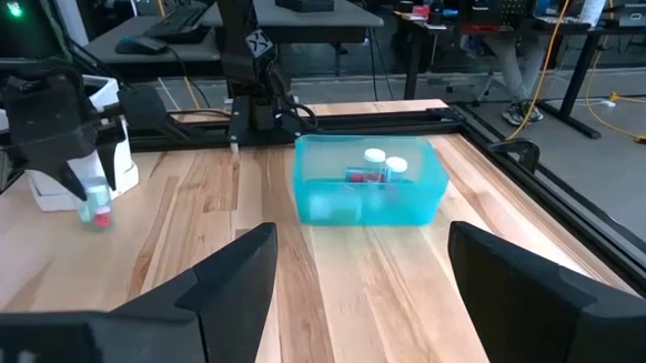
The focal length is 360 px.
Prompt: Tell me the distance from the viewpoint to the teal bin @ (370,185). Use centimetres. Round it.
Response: approx. 40 centimetres

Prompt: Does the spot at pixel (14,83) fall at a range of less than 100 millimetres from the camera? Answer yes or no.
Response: no

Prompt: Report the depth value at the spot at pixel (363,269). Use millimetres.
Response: approx. 375 millimetres

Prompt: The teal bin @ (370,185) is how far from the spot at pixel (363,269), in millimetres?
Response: approx. 92 millimetres

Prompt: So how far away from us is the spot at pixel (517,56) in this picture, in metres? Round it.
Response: approx. 2.77 metres

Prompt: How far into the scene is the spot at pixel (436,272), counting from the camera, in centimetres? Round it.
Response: approx. 37 centimetres

